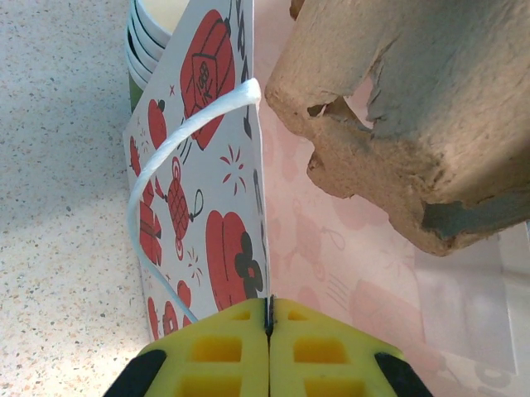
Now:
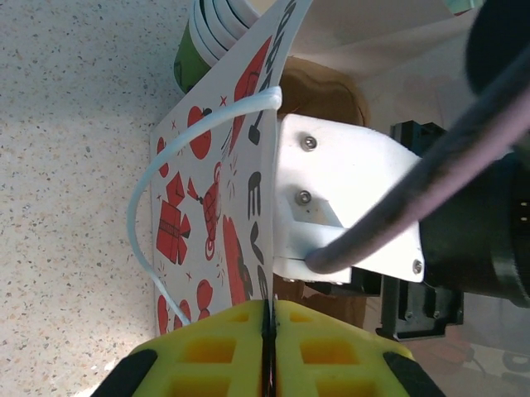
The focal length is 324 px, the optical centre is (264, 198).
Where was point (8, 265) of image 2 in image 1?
[13, 337]
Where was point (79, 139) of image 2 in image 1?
[58, 201]
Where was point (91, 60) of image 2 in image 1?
[54, 128]
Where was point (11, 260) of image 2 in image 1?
[15, 332]
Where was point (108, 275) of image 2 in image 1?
[114, 324]
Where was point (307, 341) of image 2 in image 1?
on the gripper
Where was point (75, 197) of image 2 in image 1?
[66, 256]
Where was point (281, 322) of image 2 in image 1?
on the gripper
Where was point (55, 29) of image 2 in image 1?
[16, 109]
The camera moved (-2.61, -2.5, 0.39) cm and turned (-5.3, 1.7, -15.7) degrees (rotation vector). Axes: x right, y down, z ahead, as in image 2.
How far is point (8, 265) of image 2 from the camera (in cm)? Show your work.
Same point in image 1: (13, 337)
Lens distortion: small
Without the rotation = (13, 337) rotated by (5.3, -1.7, 15.7) degrees = (-21, 233)
Shift in y = 233 − 265 = -32 px
Pixels from centre = 233 − 198 = 35 px
Depth = (focal length × move down − pixels from centre × move ahead) ÷ shift = (324 × (-2.5) − 35 × 0.39) ÷ (-32) = (-810 − 13.65) ÷ (-32) = -823.65 ÷ (-32) = 25.7 cm
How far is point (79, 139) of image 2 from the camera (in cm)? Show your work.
Same point in image 1: (58, 201)
Lens distortion: small
Without the rotation = (58, 201) rotated by (5.3, -1.7, 15.7) degrees = (53, 112)
Shift in y = 112 − 139 = -27 px
Pixels from centre = 112 − 198 = -86 px
Depth = (focal length × move down − pixels from centre × move ahead) ÷ shift = (324 × (-2.5) − (-86) × 0.39) ÷ (-27) = (-810 − (-33.54)) ÷ (-27) = -776.46 ÷ (-27) = 28.8 cm
